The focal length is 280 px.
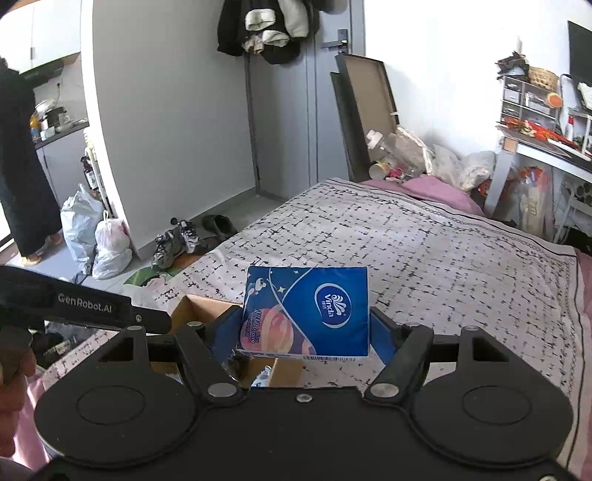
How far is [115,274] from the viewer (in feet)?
3.942

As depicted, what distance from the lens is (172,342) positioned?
0.267ft

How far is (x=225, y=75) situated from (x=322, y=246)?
1340 millimetres

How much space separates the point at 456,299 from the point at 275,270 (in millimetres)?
373

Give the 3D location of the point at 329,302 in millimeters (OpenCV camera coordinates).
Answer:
(12, 28, 130)

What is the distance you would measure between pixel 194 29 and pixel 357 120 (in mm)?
1037

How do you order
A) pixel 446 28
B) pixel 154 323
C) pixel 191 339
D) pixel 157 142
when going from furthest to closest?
pixel 157 142, pixel 446 28, pixel 154 323, pixel 191 339

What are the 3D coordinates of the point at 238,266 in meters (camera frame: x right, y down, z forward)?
(-0.124, 0.044, 0.517)

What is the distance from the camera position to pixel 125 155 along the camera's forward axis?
42.26 inches

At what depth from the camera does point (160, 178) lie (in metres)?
1.280

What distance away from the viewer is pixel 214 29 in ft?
3.652

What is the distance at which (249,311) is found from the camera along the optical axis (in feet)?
0.436

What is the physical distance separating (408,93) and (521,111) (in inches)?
19.96

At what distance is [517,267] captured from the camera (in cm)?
44.3

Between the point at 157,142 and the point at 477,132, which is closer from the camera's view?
the point at 477,132

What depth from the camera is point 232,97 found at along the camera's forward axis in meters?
1.446

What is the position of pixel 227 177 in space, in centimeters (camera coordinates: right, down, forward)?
(-47.8, -41.5, 164.5)

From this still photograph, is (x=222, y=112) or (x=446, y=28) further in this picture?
(x=222, y=112)

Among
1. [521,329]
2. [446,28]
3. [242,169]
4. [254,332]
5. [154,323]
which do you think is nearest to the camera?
[254,332]

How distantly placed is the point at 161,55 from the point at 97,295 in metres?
1.410

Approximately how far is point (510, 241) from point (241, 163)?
1561mm

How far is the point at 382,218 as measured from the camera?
630 mm

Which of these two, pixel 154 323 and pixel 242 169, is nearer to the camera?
pixel 154 323
